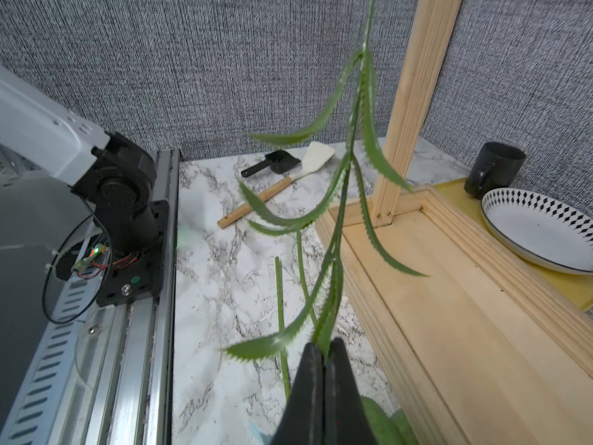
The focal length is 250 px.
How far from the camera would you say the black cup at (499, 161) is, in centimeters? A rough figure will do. 49 centimeters
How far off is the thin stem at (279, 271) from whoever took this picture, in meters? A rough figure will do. 0.37 meters
